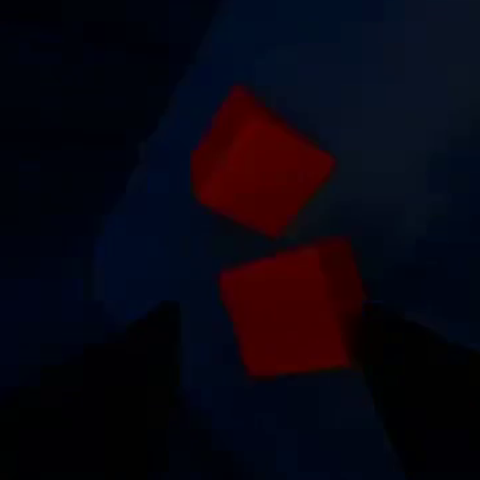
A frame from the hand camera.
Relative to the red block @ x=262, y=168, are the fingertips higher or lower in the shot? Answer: Lower.
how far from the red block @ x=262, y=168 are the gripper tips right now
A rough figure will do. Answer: 0.04 m.
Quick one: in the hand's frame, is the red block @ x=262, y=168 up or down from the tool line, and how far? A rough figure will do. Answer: 0.04 m up.
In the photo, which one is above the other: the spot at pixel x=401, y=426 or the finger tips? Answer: The finger tips.
